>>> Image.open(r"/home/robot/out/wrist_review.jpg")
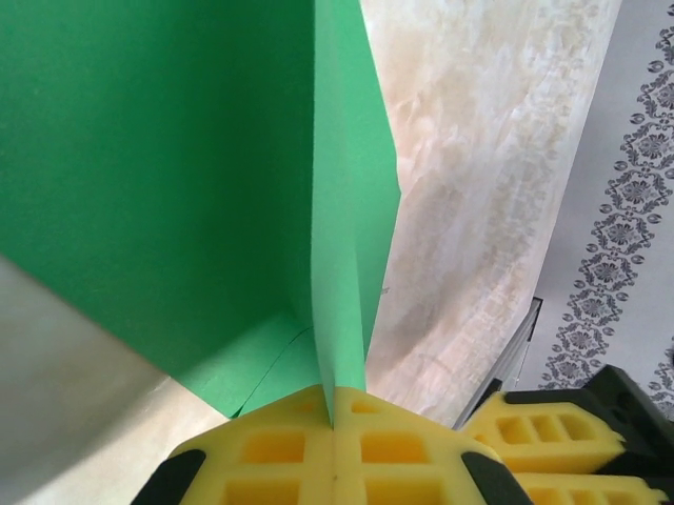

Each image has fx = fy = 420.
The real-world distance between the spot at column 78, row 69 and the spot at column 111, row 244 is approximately 1 in.
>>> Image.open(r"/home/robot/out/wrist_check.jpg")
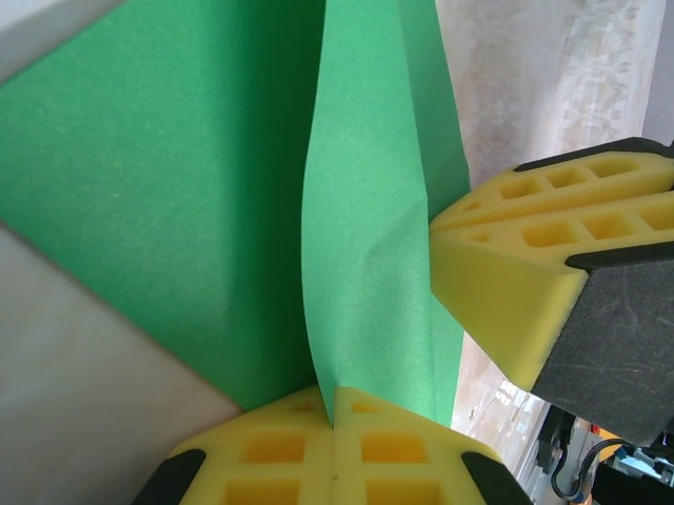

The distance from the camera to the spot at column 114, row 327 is 2 in.
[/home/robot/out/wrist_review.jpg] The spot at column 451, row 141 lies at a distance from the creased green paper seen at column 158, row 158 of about 5 in.
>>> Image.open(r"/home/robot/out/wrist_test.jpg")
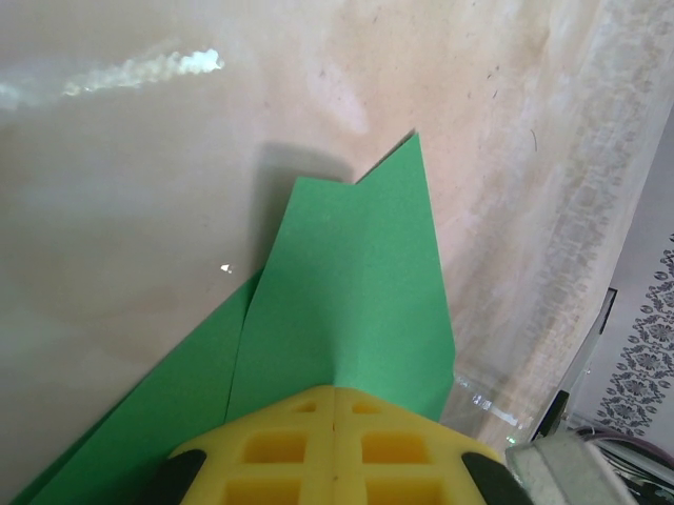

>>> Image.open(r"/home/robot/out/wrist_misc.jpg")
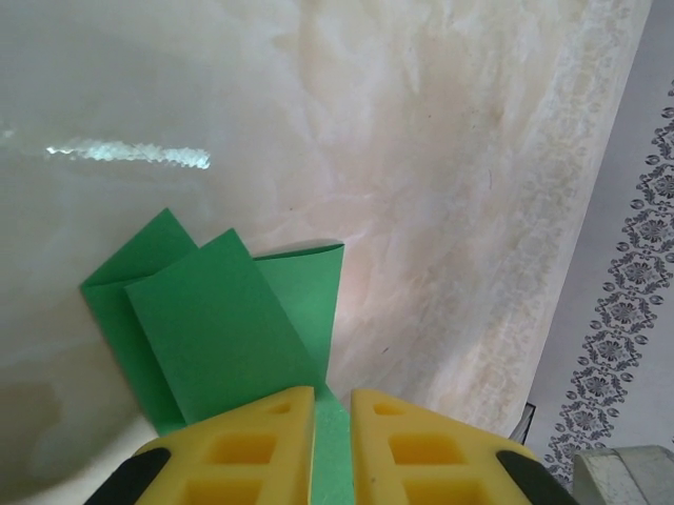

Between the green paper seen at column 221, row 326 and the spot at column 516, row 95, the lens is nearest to the green paper seen at column 221, row 326.
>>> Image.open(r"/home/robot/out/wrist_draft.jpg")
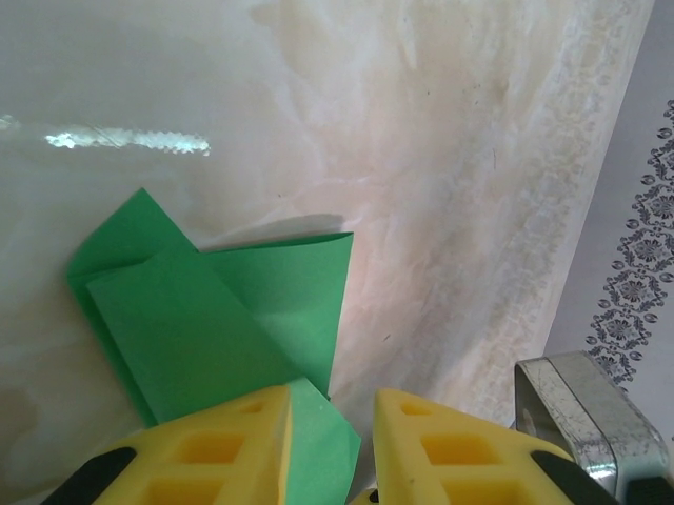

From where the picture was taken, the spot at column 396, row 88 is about 5 in away.
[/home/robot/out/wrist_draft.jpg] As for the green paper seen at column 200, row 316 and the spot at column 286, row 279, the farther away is the spot at column 286, row 279.
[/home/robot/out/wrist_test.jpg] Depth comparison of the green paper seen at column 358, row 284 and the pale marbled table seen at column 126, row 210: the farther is the green paper.
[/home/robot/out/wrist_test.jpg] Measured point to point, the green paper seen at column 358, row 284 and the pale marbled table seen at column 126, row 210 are 2 in apart.
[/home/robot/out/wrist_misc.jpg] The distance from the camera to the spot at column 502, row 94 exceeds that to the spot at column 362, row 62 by 3 in.
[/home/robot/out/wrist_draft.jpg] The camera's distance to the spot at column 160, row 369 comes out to 3 in.
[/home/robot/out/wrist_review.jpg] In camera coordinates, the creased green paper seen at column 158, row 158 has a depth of 3 in.
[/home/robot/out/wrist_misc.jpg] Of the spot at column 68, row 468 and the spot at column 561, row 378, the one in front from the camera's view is the spot at column 68, row 468.
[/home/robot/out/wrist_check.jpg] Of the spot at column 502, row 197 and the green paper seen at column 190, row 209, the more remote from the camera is the spot at column 502, row 197.
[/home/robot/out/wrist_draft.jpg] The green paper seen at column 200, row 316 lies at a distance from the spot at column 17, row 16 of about 2 in.
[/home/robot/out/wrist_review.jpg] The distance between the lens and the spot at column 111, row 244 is 3 in.
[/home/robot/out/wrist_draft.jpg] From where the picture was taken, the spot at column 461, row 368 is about 11 in away.
